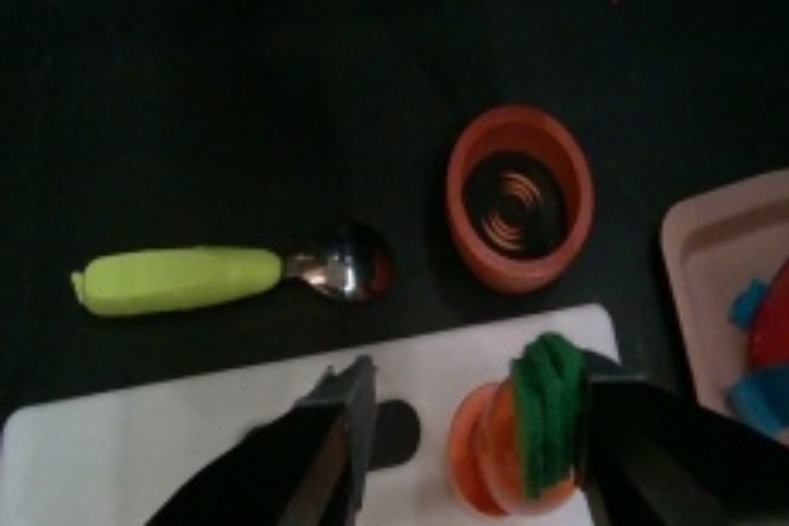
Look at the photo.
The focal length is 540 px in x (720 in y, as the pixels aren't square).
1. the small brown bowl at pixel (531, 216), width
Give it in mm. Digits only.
67
